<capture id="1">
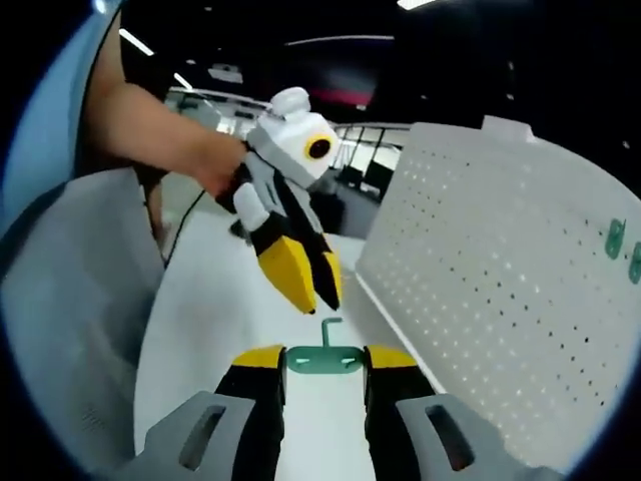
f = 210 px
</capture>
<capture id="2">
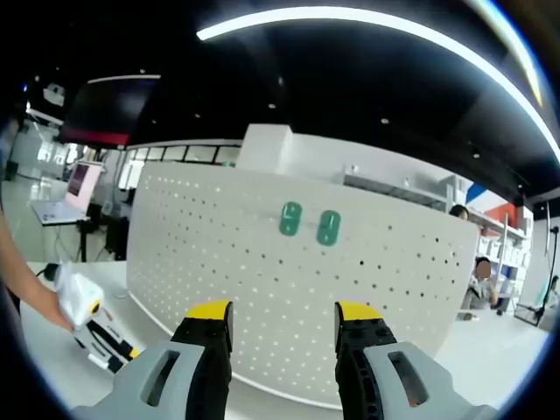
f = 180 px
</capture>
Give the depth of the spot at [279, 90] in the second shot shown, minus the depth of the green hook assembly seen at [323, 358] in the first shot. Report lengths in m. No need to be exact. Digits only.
1.89
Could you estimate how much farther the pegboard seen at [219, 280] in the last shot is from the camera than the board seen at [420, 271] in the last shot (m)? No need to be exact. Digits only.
0.08
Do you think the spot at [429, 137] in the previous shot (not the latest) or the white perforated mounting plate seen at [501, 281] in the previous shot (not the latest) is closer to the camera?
white perforated mounting plate seen at [501, 281] in the previous shot (not the latest)
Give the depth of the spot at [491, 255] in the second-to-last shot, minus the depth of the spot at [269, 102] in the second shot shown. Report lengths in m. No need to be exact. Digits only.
-2.05
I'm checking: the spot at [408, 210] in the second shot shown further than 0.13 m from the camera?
yes
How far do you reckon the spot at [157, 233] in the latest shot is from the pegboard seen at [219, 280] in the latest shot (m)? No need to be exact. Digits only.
0.18
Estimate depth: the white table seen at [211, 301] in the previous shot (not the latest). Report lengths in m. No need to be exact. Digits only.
0.27
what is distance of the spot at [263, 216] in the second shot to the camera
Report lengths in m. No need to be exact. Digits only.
0.26
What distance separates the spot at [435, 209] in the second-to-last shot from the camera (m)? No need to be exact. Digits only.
0.31
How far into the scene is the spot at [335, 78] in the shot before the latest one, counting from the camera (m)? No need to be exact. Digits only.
0.57
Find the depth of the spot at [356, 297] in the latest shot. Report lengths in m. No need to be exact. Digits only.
0.21
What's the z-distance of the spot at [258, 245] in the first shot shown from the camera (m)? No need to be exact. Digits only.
0.13
